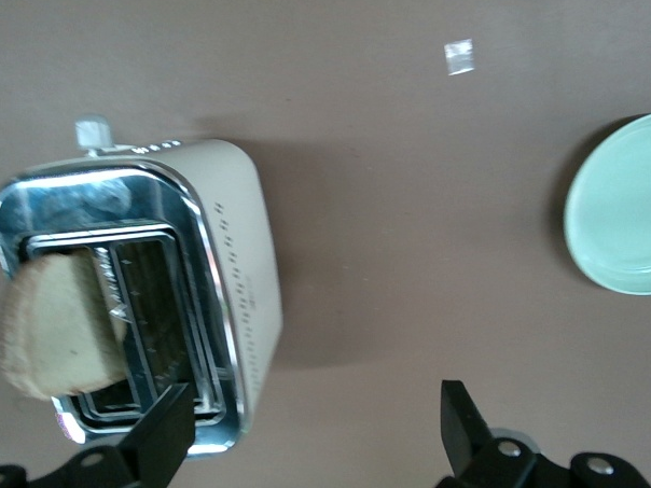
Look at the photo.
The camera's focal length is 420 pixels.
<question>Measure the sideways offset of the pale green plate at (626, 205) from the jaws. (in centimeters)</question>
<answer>31.1 right</answer>
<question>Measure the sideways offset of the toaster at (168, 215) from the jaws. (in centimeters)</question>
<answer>10.7 left</answer>
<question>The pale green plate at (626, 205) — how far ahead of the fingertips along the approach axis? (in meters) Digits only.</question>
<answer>0.288</answer>
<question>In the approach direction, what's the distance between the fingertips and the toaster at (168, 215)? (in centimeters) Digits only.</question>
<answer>11.6</answer>
